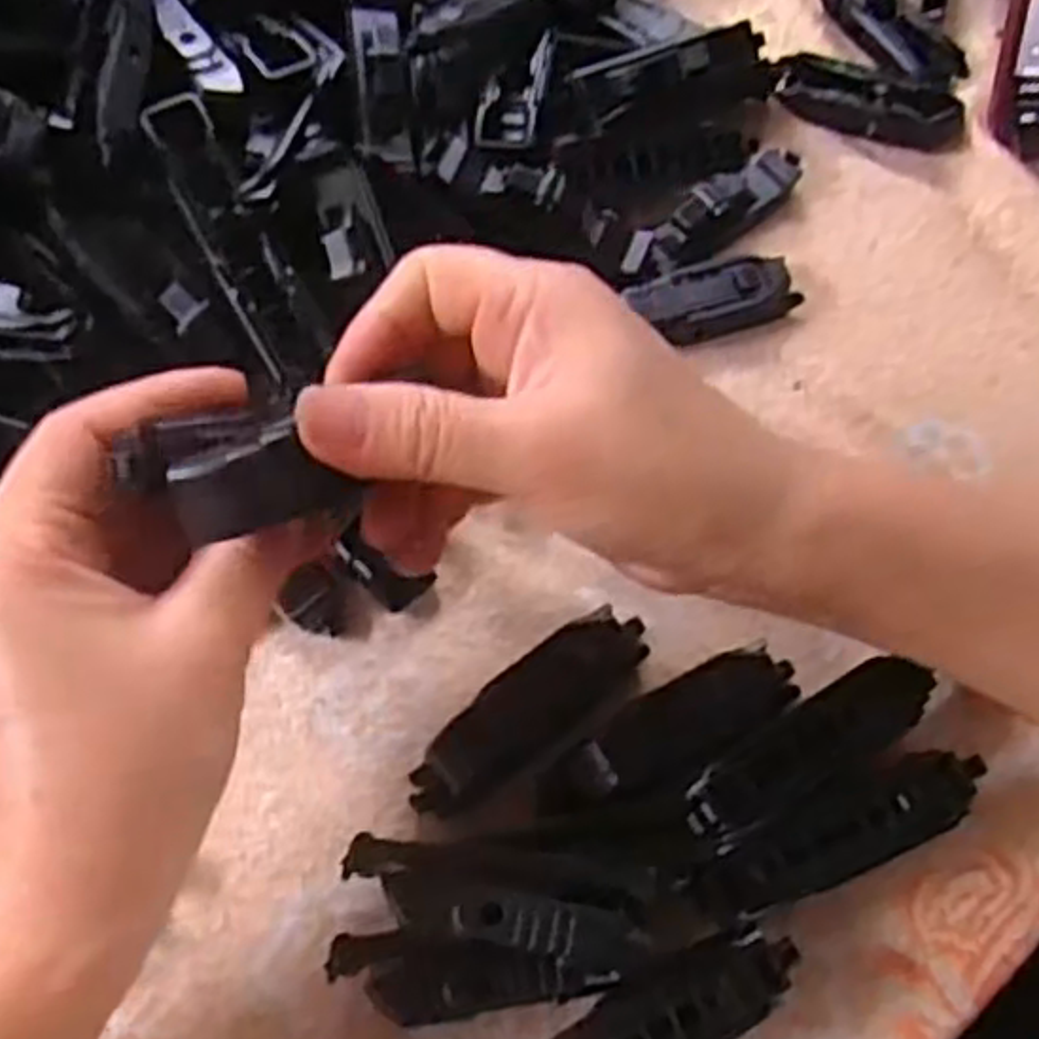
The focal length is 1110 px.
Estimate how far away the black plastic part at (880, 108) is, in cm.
39.5
